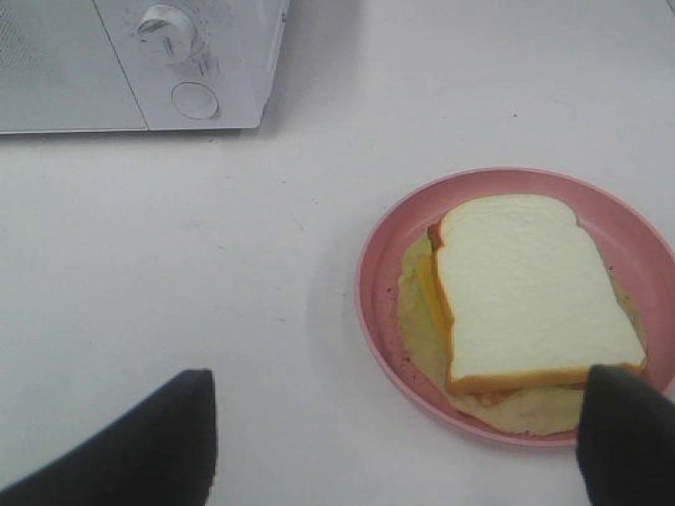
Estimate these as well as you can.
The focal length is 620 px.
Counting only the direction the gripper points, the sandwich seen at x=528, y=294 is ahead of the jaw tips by 0.225 metres.
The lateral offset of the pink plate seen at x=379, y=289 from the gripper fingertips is 0.006 metres to the left.
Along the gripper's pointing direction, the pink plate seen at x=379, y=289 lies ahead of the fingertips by 0.282 metres.
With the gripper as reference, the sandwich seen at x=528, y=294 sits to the right.
